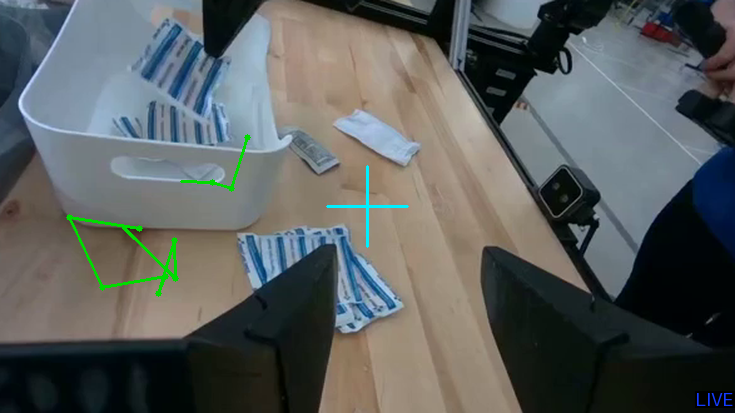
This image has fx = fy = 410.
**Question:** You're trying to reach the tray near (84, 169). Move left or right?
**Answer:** left

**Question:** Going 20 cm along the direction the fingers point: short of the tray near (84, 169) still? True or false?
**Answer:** False.

